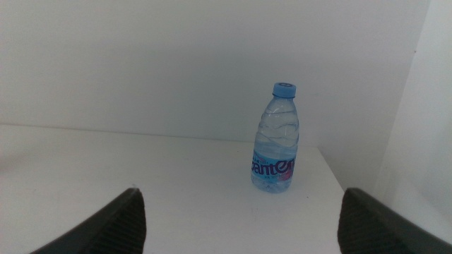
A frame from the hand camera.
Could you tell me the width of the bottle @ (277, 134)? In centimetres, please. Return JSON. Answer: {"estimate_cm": 6.0}
